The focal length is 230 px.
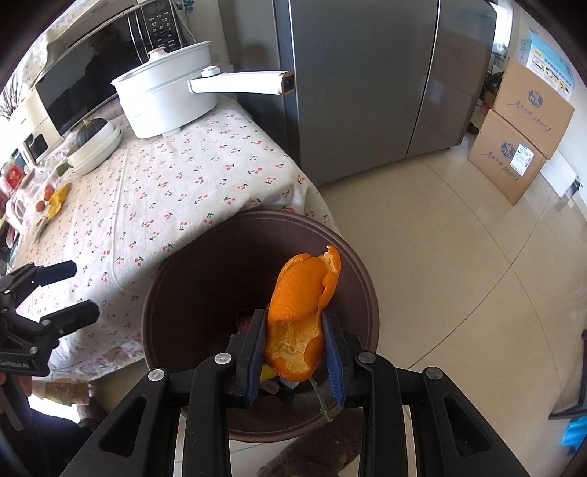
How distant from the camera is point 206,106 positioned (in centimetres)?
37.7

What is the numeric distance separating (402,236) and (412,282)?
5.29 inches

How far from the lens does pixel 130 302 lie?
24.4 cm

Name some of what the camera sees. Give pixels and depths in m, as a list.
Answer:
- white electric pot [165, 98]: 0.299 m
- bin [367, 293]: 0.218 m
- orange peel [303, 308]: 0.109 m
- cherry-print worktop [176, 191]: 0.268 m

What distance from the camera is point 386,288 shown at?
0.511 metres

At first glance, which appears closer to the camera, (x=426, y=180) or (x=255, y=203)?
(x=255, y=203)

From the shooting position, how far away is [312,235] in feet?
0.876

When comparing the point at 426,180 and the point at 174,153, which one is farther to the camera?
the point at 426,180

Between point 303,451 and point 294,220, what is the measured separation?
1.345 ft

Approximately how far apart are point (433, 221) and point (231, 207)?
61.3cm

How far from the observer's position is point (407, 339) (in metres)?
0.453

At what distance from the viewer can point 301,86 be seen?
0.342 meters

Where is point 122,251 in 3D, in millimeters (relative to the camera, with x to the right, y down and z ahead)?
(-213, -8, 220)

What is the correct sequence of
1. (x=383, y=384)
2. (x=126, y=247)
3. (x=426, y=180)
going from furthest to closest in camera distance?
(x=426, y=180), (x=126, y=247), (x=383, y=384)

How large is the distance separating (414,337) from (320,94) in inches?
22.57

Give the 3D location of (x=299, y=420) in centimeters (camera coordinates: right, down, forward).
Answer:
(0.4, 15.6, 17.6)

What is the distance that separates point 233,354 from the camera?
82mm

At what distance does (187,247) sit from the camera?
249 millimetres
